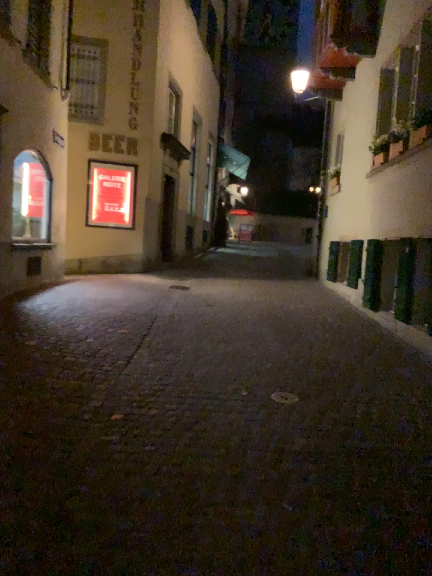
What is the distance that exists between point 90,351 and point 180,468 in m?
2.23

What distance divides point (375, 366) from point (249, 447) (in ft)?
7.18

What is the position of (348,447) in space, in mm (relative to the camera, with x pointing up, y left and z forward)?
(-990, -797, 2873)

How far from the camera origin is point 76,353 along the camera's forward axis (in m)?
4.49

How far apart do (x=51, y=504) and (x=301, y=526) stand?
44.4 inches

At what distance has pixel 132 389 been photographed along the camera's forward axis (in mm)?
3707

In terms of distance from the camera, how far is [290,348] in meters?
4.95

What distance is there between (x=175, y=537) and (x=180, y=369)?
2213 mm

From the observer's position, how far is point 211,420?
3180 millimetres

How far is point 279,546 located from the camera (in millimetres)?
1947

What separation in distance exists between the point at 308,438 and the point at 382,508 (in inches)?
29.8

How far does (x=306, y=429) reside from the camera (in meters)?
3.12

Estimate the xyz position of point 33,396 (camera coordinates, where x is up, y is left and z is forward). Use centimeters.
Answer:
(-79, 125, 332)

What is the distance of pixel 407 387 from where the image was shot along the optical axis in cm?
406

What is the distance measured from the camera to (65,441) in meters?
2.80

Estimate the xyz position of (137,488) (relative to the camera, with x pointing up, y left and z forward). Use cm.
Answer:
(-101, 38, 235)

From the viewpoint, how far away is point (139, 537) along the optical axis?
2002 millimetres
